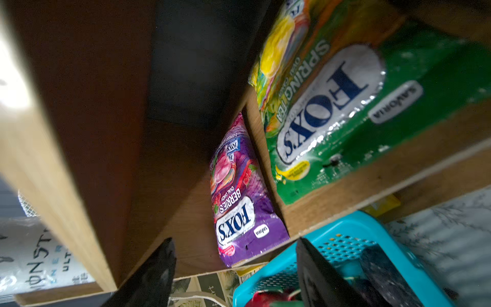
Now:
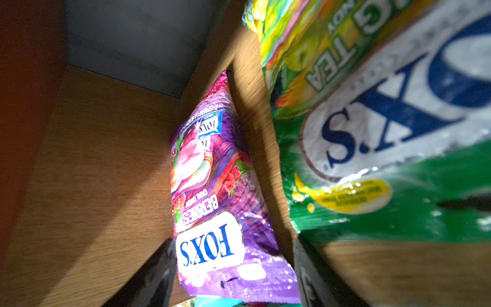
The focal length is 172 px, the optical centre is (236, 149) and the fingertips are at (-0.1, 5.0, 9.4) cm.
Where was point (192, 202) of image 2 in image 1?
[224, 196]
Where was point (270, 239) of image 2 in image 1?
[269, 206]
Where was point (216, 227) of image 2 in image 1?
[240, 208]
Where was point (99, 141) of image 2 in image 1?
[166, 164]
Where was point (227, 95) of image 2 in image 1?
[243, 126]
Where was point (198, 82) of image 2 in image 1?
[225, 119]
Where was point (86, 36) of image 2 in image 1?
[160, 101]
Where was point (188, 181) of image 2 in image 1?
[221, 183]
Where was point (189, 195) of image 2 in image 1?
[223, 192]
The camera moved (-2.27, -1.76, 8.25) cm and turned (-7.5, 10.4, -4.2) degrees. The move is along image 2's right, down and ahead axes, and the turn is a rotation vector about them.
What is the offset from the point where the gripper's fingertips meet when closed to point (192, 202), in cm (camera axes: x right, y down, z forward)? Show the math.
In image 1: (224, 196)
Lens distortion: small
Corrected for the turn = (224, 196) rotated by (7.5, -10.4, 4.2) degrees = (190, 171)
Shift in y = 171 − 202 = -31 px
Pixels from centre = 171 − 149 = 22 px
Depth = (focal length × move down − pixels from centre × move ahead) / shift = (172 × (-1.76) − 22 × 8.25) / (-31) = (-302.72 − 181.5) / (-31) = -484.22 / (-31) = 15.6 cm
Right of the camera ≈ -4.0 cm
Down from the camera ≈ 4.4 cm
From the fingertips = (right, down, depth) − fingertips = (-4.0, 4.4, 15.6) − (-0.1, 5.0, 9.4) = (-3.9, -0.6, 6.2) cm
Between the fingers? no
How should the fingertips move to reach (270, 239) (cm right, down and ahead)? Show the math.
In image 1: (269, 206)
Lens distortion: small
Corrected for the turn = (269, 206) rotated by (7.5, -10.4, 4.2) degrees = (234, 182)
Shift in y = 182 − 239 = -57 px
Pixels from centre = 182 − 149 = 33 px
Depth = (focal length × move down − pixels from centre × move ahead) / shift = (172 × (-1.76) − 33 × 8.25) / (-57) = (-302.72 − 272.25) / (-57) = -574.97 / (-57) = 10.1 cm
Right of the camera ≈ 2.0 cm
Down from the camera ≈ 5.0 cm
From the fingertips = (right, down, depth) − fingertips = (2.0, 5.0, 10.1) − (-0.1, 5.0, 9.4) = (2.1, 0.0, 0.7) cm
Between the fingers? maybe
